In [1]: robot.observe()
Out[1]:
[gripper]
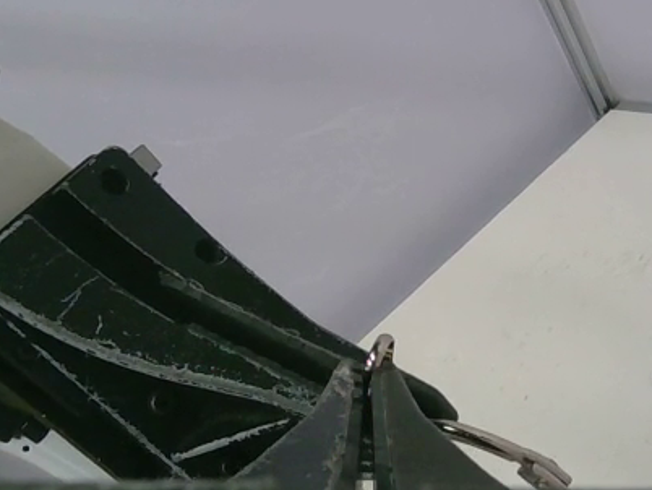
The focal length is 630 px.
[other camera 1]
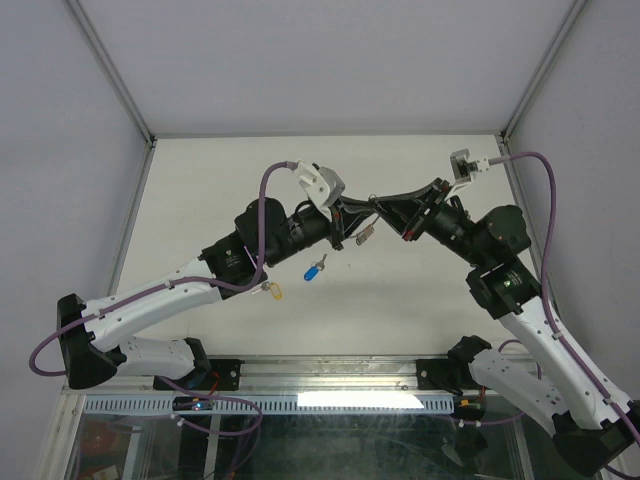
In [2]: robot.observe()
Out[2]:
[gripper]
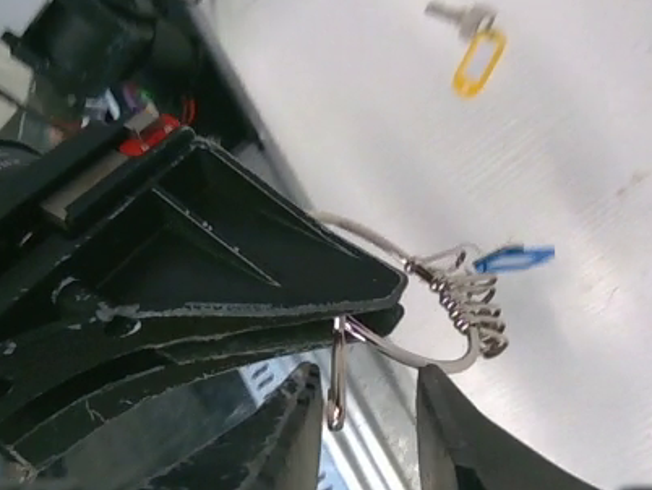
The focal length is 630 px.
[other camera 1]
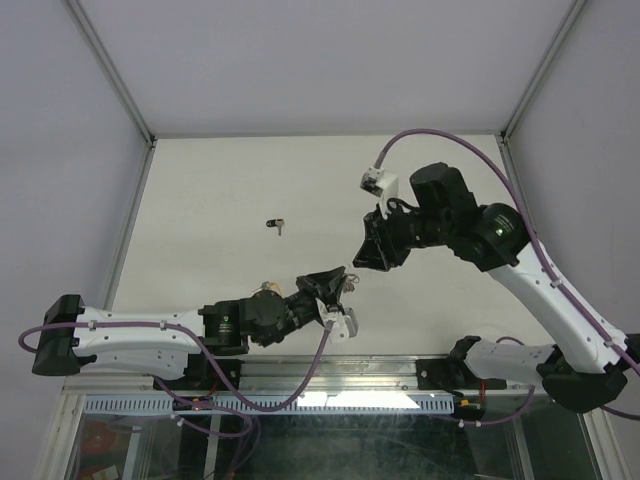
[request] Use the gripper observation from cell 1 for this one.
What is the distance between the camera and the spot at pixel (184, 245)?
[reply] 7.1 in
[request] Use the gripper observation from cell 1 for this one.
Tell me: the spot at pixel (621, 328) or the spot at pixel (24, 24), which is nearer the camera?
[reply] The spot at pixel (621, 328)
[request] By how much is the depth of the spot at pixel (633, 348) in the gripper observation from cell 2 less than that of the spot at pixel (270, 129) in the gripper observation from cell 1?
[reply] 17.2 in
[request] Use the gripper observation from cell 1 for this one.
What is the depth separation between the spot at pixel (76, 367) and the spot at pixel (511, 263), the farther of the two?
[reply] 24.7 in
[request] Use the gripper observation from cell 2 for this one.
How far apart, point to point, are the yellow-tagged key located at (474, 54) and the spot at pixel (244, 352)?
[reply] 13.3 in
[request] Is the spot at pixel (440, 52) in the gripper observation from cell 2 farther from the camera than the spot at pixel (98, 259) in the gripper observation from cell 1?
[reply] Yes
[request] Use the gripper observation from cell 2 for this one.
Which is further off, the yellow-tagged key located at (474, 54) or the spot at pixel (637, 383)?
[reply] The yellow-tagged key located at (474, 54)
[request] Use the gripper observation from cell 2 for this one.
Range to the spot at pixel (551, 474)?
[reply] 3.1 in
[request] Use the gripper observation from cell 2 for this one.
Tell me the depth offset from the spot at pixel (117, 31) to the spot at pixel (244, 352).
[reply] -10.3 in
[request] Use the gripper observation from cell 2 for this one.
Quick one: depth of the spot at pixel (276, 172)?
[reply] 20.5 in
